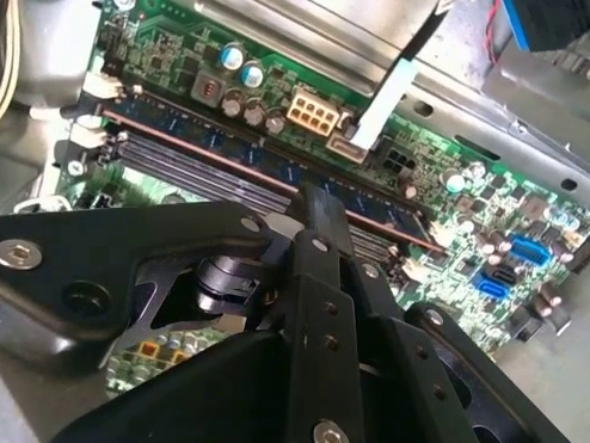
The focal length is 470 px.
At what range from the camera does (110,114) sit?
0.543 feet

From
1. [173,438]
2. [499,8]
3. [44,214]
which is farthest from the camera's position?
[499,8]

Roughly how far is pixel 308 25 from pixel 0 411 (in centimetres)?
17.0

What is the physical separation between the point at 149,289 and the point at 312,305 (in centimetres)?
3.2

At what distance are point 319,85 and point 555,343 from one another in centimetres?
17.4

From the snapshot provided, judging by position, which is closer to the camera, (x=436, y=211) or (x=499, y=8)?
(x=499, y=8)

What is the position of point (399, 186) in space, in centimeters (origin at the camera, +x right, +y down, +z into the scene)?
(4.5, -1.5, 20.4)

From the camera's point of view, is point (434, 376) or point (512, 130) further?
point (512, 130)

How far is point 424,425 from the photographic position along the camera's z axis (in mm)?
71

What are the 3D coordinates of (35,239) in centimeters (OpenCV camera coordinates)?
(-4.1, 0.3, 7.5)

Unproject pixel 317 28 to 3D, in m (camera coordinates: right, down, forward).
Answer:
(0.009, -0.078, 0.190)

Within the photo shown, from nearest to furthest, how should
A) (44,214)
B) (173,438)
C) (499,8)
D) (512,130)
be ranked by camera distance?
1. (173,438)
2. (44,214)
3. (499,8)
4. (512,130)

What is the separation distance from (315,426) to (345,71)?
6.31 inches

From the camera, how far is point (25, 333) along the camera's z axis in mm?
64

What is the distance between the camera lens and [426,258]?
23.0 cm

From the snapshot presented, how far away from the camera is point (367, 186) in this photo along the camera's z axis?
0.206 m

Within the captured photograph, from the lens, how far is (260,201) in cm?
19.9

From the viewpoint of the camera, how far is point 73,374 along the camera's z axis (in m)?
0.067

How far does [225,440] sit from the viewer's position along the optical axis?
6.4cm

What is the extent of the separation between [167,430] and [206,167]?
0.146 meters

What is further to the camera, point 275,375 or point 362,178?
point 362,178

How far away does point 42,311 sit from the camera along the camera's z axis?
0.064m

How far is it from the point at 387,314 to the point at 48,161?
0.174 m
